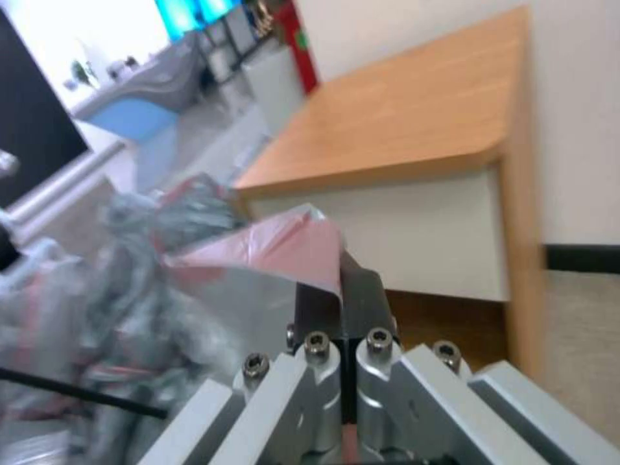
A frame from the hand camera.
Is the spot at <531, 334> more distant from the camera than 20 centimeters? Yes or no?
yes
The spot at <531, 347> — depth? A rough figure will do.
46 centimeters
If you measured from the camera, would the spot at <160, 325> or the spot at <554, 261> be closer?
the spot at <554, 261>
